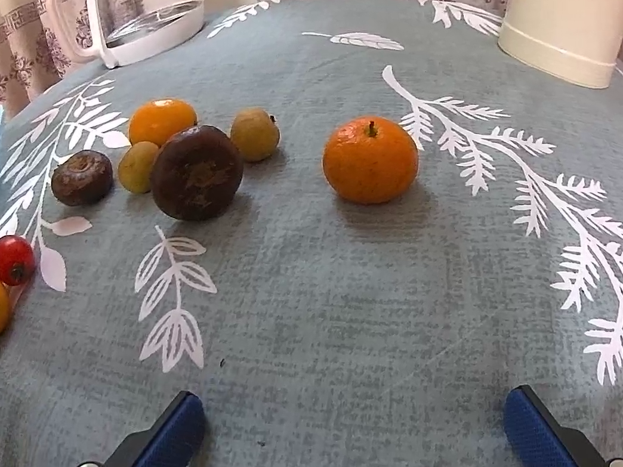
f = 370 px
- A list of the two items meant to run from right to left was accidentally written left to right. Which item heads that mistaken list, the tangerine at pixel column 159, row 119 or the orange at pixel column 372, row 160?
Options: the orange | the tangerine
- the tangerine
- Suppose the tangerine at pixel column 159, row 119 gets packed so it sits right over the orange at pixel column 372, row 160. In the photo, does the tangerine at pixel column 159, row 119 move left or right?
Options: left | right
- right
